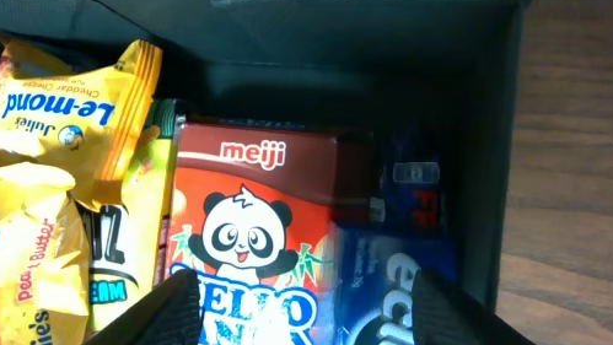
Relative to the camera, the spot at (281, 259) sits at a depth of 13.5 centimeters.
